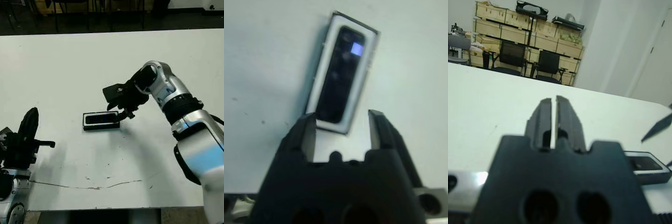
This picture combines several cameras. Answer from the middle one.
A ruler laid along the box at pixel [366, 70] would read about 10.3 cm.
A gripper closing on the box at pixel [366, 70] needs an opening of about 4.6 cm.
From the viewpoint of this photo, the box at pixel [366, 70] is 13.0 cm away.
